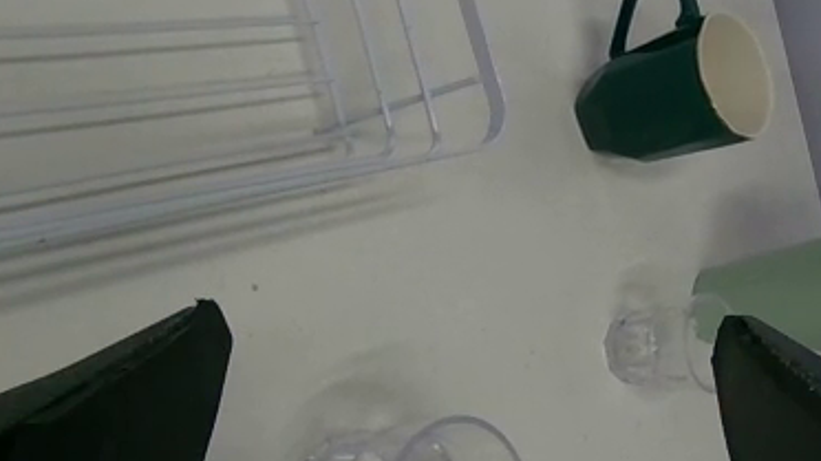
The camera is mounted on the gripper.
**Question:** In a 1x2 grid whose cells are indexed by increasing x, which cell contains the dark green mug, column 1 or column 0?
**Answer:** Column 1.

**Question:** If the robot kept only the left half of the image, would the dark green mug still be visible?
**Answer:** No.

